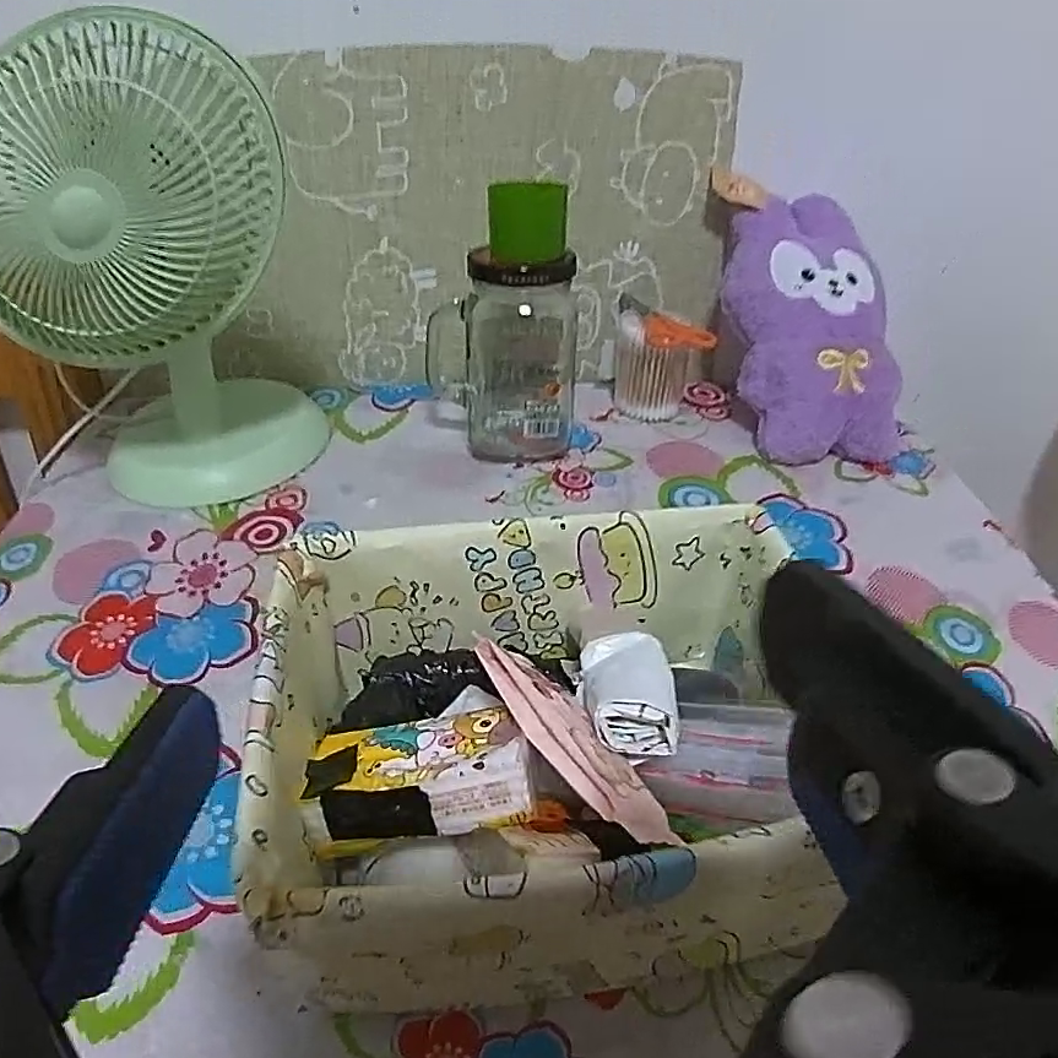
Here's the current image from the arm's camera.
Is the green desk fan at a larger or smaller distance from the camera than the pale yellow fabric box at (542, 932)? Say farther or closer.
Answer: Farther.
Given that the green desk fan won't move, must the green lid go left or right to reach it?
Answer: Left.
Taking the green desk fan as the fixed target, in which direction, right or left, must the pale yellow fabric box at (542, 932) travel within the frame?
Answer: Left.
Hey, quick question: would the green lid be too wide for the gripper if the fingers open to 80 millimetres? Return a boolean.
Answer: False
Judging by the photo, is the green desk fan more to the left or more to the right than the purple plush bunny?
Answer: Left.
